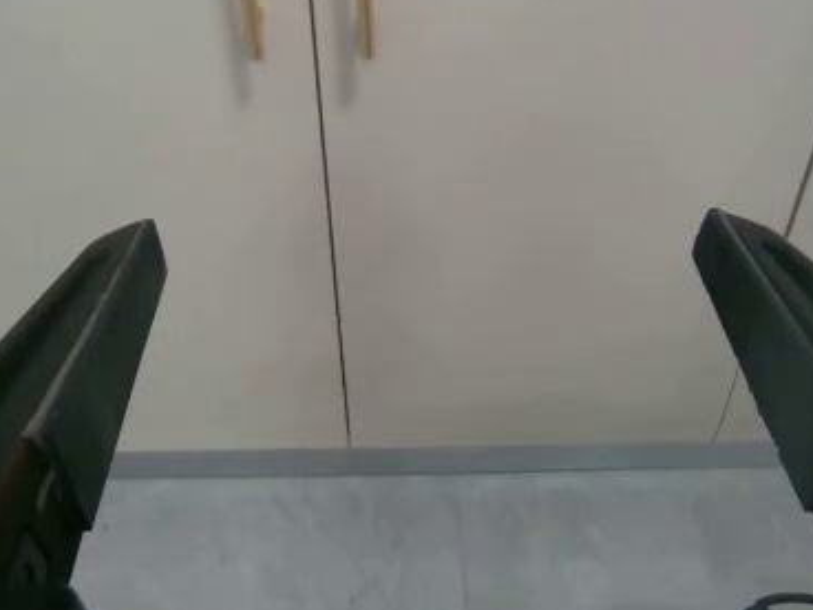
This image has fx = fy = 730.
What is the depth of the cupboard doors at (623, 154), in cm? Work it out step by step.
Actual size ≈ 36.6 cm
Edge pixels: (330, 154), (807, 154)
Apparent size = 807 - 330 = 477 px
Depth = focal length × actual size / apparent size = 730 × 36.6 / 477 = 56.0 cm
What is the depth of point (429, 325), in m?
0.653
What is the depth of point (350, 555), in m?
0.761
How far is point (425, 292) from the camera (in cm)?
63.2
